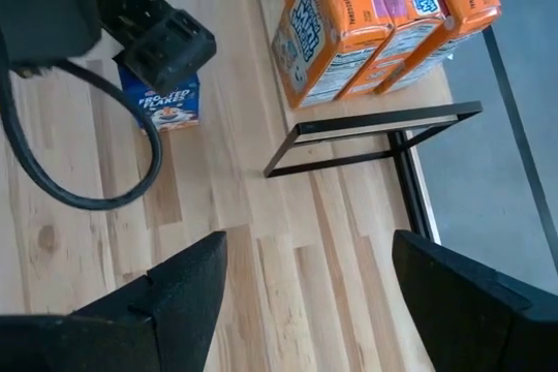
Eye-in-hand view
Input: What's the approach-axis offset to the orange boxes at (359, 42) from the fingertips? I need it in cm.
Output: Roughly 15.1 cm.
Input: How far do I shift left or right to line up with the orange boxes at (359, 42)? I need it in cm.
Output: Right by 4.1 cm.
